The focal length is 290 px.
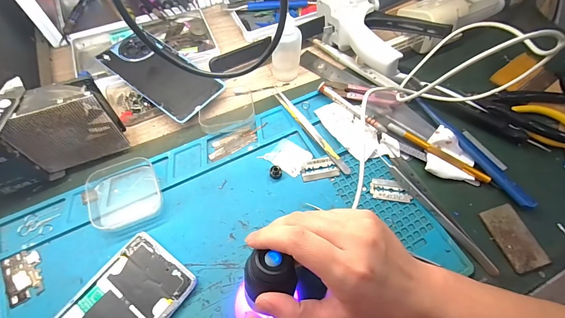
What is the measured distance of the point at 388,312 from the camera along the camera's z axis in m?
0.201

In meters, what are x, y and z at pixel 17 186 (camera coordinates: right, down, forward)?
(-0.254, 0.027, 0.283)

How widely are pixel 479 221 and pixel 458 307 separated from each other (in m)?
0.111

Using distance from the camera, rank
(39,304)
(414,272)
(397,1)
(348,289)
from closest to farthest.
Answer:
(348,289), (414,272), (39,304), (397,1)

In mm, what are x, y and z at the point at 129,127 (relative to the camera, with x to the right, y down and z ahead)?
(-176, -36, 338)

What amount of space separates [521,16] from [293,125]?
40.7cm

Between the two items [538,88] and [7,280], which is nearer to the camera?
[7,280]

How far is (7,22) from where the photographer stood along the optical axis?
336mm

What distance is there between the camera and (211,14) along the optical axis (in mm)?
442

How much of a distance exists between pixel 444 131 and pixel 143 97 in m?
0.339

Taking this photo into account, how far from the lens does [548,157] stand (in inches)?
12.94

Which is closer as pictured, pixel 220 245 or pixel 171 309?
pixel 171 309

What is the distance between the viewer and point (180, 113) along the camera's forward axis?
32.9 centimetres

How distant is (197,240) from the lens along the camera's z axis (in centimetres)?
27.7

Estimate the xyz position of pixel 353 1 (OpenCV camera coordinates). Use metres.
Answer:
(0.089, -0.198, 0.371)

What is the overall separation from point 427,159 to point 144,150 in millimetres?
308

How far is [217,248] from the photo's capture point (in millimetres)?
275

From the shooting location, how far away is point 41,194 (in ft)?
0.989

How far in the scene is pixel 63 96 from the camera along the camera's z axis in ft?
0.811

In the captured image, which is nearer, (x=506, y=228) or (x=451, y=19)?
(x=506, y=228)

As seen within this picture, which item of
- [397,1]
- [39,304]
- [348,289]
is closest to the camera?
[348,289]

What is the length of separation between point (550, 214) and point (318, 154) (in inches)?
9.37

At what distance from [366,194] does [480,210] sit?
114 millimetres
